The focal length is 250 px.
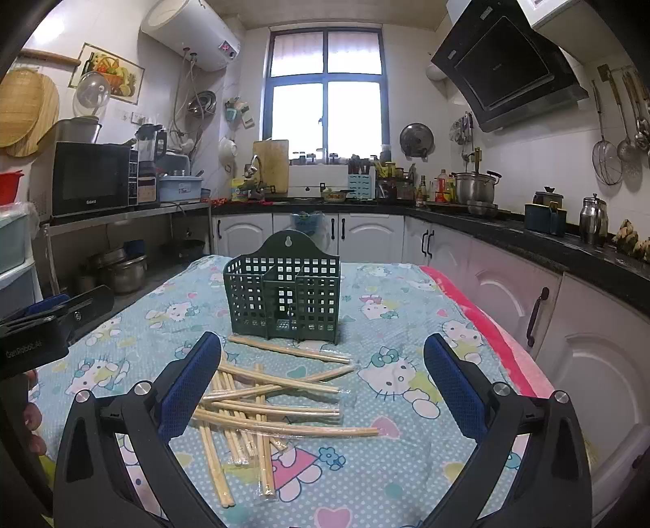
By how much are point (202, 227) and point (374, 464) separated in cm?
169.0

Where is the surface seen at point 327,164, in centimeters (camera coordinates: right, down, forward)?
(3.8, -86.0, 197.9)

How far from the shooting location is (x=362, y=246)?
1.527 metres

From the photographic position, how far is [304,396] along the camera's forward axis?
0.845 feet

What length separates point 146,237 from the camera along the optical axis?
51.36 inches

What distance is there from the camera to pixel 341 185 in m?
1.955

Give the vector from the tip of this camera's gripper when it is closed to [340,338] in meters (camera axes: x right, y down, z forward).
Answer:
(0.027, 0.077, 0.254)

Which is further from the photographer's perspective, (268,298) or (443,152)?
(443,152)

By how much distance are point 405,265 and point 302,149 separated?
5.513 ft

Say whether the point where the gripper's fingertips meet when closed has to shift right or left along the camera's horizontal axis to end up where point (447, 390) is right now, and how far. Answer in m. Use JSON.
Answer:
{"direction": "right", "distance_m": 0.048}

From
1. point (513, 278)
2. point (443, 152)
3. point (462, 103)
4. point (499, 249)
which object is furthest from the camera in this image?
point (443, 152)

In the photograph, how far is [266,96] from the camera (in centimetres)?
189.7

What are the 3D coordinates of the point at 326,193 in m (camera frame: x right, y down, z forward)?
(0.030, -0.543, 1.792)

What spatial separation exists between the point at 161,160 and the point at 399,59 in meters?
2.183

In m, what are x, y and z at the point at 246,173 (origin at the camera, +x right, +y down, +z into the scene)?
(-0.553, -0.677, 1.663)

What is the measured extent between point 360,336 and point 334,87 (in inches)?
90.33

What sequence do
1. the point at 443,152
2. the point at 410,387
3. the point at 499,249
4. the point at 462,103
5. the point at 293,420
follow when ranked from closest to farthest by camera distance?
1. the point at 293,420
2. the point at 410,387
3. the point at 499,249
4. the point at 462,103
5. the point at 443,152

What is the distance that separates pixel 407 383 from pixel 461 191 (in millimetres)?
1133

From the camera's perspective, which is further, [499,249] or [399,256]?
[399,256]

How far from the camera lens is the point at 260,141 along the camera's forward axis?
1.889 m

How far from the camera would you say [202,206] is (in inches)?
55.40

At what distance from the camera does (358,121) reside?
6.314 feet

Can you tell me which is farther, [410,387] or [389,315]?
[389,315]

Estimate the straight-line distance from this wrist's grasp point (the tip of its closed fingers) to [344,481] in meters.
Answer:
0.144

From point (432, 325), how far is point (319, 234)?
3.892 ft

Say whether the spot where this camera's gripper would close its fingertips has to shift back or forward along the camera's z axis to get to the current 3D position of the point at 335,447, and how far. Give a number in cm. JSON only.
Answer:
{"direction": "forward", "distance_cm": 5.8}

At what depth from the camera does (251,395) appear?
24.5 centimetres
